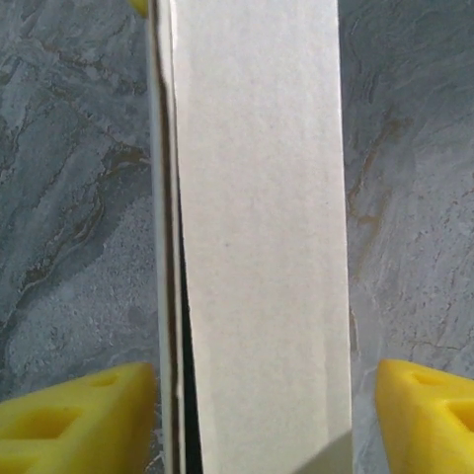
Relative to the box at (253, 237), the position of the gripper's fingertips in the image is lower.
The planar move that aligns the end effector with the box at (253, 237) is 0 cm left and 5 cm up.
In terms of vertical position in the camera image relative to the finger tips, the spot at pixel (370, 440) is further down.
